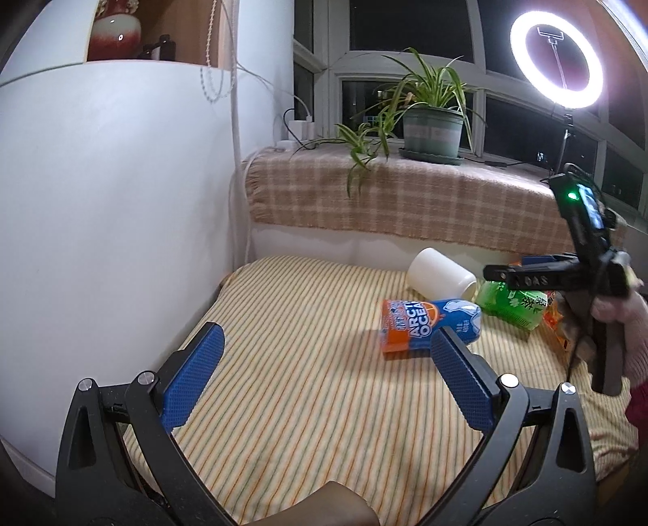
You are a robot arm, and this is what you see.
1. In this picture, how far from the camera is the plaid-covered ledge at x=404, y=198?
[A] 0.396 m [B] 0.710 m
A
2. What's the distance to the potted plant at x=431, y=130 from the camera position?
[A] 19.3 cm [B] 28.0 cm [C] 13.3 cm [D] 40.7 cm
D
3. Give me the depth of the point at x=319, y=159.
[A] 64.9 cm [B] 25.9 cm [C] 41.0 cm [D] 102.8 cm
C
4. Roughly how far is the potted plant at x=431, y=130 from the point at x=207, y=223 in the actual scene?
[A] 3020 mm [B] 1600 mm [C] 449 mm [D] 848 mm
C
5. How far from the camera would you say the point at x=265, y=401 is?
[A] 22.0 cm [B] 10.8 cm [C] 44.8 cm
A
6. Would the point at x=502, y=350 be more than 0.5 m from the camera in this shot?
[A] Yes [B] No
B
